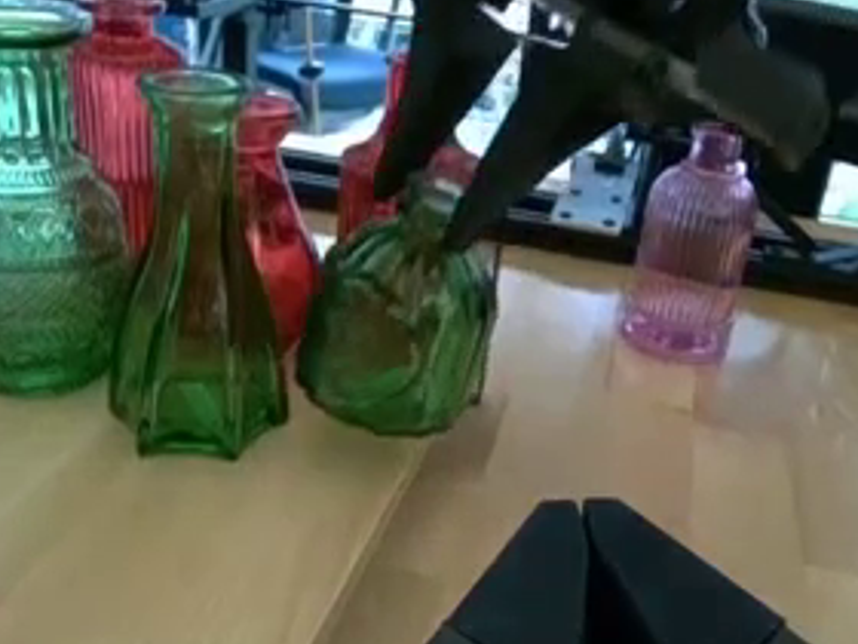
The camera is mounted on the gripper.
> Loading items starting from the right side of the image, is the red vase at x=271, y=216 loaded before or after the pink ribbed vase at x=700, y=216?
After.
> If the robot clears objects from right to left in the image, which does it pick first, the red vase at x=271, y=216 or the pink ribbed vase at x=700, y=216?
The pink ribbed vase.
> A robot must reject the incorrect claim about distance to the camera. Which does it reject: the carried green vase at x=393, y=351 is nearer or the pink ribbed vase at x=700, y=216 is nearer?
The pink ribbed vase is nearer.
